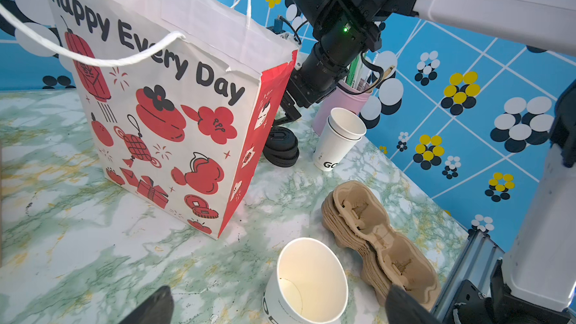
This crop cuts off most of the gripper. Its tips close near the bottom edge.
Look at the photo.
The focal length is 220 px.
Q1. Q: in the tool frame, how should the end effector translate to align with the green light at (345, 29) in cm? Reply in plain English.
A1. 9 centimeters to the right and 11 centimeters up should do it.

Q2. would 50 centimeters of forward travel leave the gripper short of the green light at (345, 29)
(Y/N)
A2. N.

